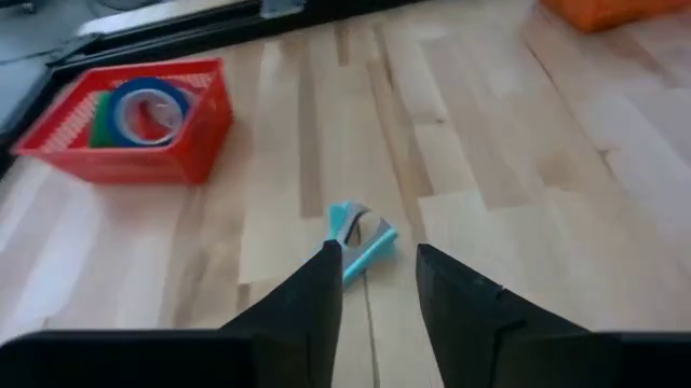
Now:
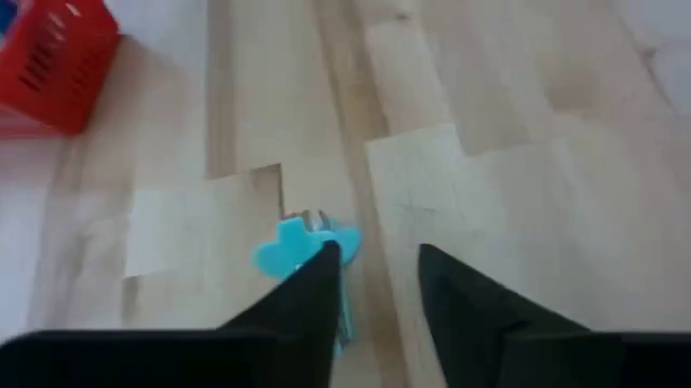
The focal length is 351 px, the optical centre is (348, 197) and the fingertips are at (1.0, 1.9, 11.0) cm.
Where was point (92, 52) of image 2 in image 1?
[218, 130]
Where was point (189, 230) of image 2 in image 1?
[288, 252]
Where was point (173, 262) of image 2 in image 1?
[276, 273]
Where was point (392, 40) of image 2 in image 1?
[434, 135]
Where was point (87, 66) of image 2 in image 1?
[214, 139]
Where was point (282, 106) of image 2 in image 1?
[356, 172]
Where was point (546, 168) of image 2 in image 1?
[543, 220]
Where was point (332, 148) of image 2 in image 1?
[393, 201]
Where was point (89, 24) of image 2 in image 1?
[220, 113]
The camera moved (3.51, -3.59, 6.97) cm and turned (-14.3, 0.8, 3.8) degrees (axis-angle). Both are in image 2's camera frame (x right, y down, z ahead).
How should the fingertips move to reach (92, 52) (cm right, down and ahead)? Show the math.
Match in image 1: (218, 130)
Lens distortion: small
Corrected for the turn = (218, 130) rotated by (14.3, -0.8, -3.8) degrees = (194, 42)
Disparity in x = 194 - 92 = 102 px
Pixels from centre = 194 - 348 = -154 px
Depth = (focal length · move right - pixels from centre · move ahead) / disparity = (351 · 3.51 - (-154) · 6.97) / 102 = (1232.01 - (-1073.38)) / 102 = 2305.39 / 102 = 22.6 cm
Right of the camera ≈ -16.8 cm
Down from the camera ≈ -9.4 cm
Offset = (right, down, depth) - fingertips = (-16.8, -9.4, 22.6) - (1.0, 1.9, 11.0) = (-17.8, -11.3, 11.6) cm
Between the fingers? no
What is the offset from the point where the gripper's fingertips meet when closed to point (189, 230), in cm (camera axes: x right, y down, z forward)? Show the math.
Match in image 1: (288, 252)
Lens distortion: small
Corrected for the turn = (288, 252) rotated by (14.3, -0.8, -3.8) degrees = (284, 168)
Disparity in x = 284 - 189 = 95 px
Pixels from centre = 284 - 348 = -64 px
Depth = (focal length · move right - pixels from centre · move ahead) / disparity = (351 · 3.51 - (-64) · 6.97) / 95 = (1232.01 - (-446.08)) / 95 = 1678.09 / 95 = 17.7 cm
Right of the camera = (x - centre x) · depth / focal length = (189 - 348) · 17.7 / 351 = -8.0 cm
Down from the camera = (y - centre y) · depth / focal length = (230 - 197) · 17.7 / 351 = 1.7 cm
Offset = (right, down, depth) - fingertips = (-8.0, 1.7, 17.7) - (1.0, 1.9, 11.0) = (-9.0, -0.2, 6.7) cm
Between the fingers? no
